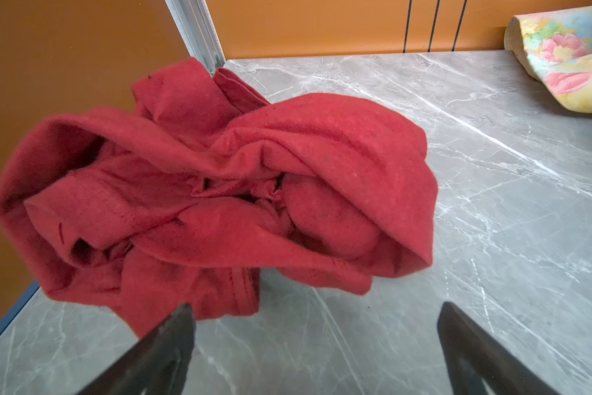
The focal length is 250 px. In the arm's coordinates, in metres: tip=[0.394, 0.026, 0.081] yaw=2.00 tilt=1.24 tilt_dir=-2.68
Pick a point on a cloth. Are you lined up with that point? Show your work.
Cloth: pixel (149, 205)
Spot straight below the gripper: (329, 360)
Offset right in the image ≈ -0.107 m
Offset up in the image ≈ 0.069 m
Image right, in the arm's axes = (cos(yaw), sin(yaw)) = (cos(2.00), sin(2.00)) = (-0.416, 0.909)
Image up, in the arm's axes = (-sin(yaw), cos(yaw)) = (-0.909, -0.416)
Move = offset right · image right + offset up · image up = -0.107 · (-0.416, 0.909) + 0.069 · (-0.909, -0.416) = (-0.018, -0.126) m
Target = tip + move = (0.394, 0.026) + (-0.018, -0.126) = (0.376, -0.100) m
Length of the move = √((-0.018)² + (-0.126)²) = 0.127 m
Lined up (within 0.02 m)? 0.127 ≥ 0.02, so no
